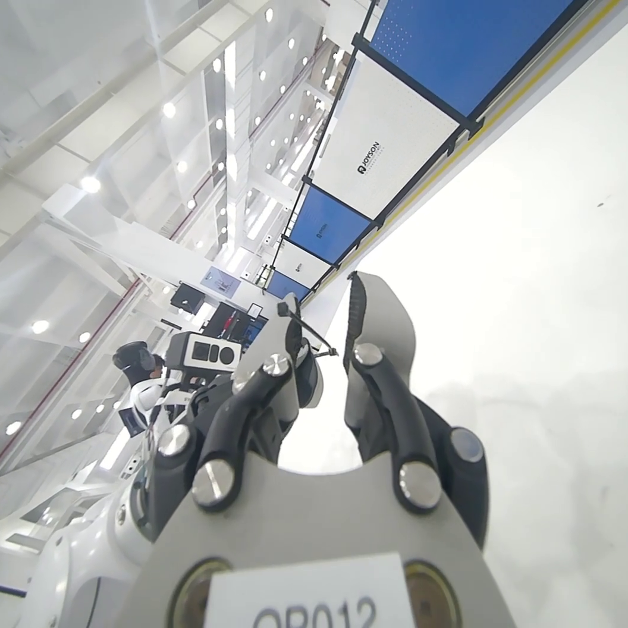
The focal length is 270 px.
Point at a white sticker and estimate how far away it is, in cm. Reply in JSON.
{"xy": [362, 592], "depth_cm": 4.5}
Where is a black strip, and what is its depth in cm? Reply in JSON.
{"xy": [360, 42], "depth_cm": 180.1}
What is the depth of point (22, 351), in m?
4.003
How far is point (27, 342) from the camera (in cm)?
402.2
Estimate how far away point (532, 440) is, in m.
0.154
